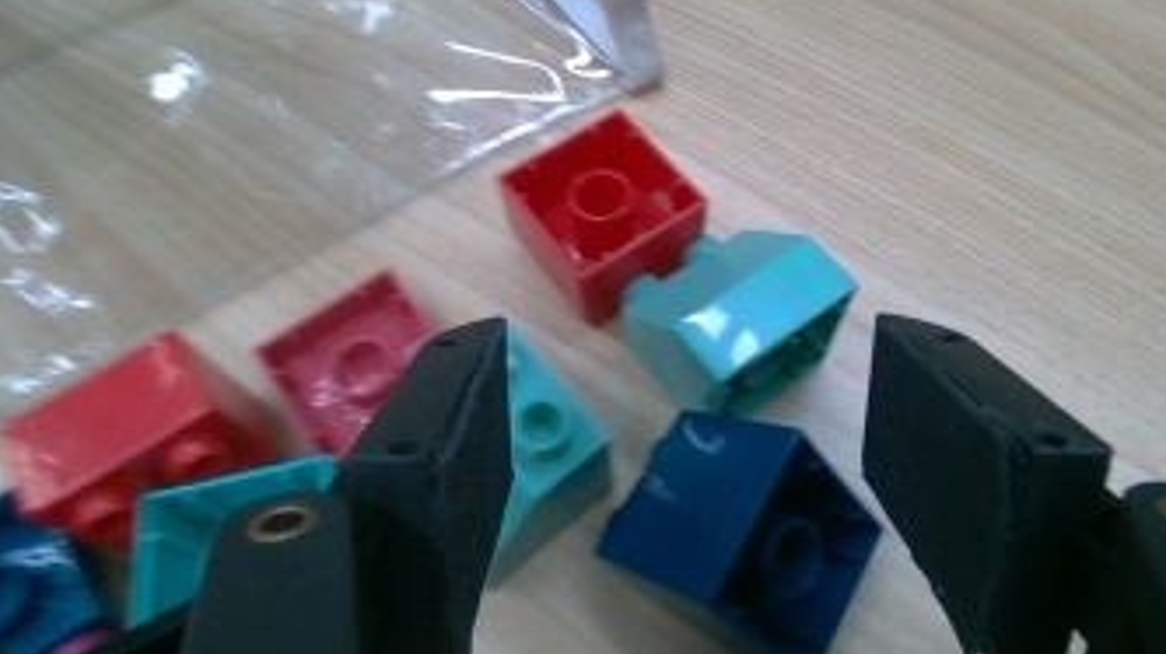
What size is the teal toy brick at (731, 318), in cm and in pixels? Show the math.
Actual size ≈ 4.0 cm
Edges: (657, 376), (820, 249)
Size in the image = √((820 - 657)² + (376 - 249)²) = 207 px
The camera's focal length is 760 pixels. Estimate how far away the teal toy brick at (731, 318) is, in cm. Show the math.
Depth = focal length · actual size / size in the image = 760 · 4.0 / 207 = 14.7 cm
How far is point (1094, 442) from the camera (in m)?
0.068
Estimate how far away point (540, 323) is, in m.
0.166
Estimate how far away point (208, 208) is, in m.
0.182
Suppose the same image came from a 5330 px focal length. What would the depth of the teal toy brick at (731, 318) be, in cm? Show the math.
Depth = focal length · actual size / size in the image = 5330 · 4.0 / 207 = 103.0 cm
